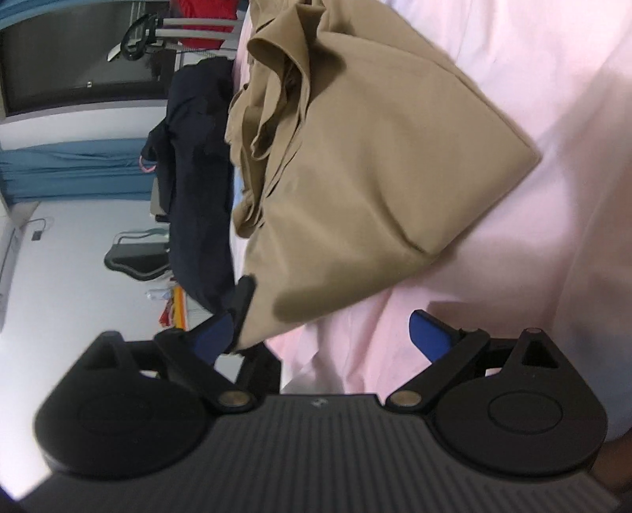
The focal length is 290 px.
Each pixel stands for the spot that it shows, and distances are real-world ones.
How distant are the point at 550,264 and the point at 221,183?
557 millimetres

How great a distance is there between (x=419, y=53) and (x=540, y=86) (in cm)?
7.5

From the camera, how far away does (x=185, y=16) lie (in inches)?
34.50

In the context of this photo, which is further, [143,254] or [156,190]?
[143,254]

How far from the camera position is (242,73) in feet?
1.659

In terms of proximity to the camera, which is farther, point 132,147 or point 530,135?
point 132,147

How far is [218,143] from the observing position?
0.516 meters

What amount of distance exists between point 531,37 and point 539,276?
94 mm

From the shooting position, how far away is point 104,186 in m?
1.825

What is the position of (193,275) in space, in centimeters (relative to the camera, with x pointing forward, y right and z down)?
(57.5, -27.1, 6.2)

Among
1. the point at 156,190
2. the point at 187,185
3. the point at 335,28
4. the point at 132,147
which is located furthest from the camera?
the point at 132,147

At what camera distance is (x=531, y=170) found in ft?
0.279

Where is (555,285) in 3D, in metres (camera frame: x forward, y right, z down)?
(0.077, 0.081, 0.014)

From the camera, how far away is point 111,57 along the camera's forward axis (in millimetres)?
779

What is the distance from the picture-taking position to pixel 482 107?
9.8 cm

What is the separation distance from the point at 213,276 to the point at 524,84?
1.988ft

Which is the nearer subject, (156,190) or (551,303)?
(551,303)

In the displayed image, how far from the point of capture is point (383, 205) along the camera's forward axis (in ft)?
0.491

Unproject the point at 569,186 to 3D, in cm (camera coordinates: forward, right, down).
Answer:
(6.9, 8.2, -2.0)

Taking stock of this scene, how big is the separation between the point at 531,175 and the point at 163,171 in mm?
615

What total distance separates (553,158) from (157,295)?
1.779 meters

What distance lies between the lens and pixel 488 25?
8.6 centimetres

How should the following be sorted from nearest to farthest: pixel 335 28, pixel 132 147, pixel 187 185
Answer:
pixel 335 28 → pixel 187 185 → pixel 132 147
